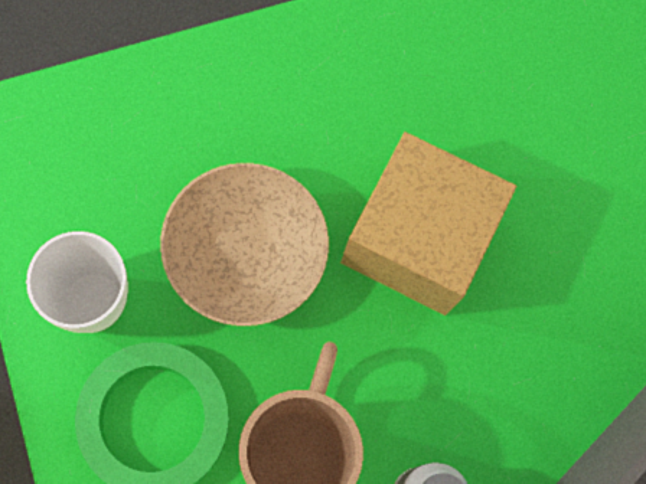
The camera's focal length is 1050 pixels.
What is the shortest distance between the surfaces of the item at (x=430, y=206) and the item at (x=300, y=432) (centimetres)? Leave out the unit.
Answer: 7
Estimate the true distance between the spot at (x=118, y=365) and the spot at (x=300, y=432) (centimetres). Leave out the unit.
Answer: 14
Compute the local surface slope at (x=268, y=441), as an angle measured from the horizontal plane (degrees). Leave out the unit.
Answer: 0
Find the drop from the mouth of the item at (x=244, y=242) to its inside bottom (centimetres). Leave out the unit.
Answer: 4
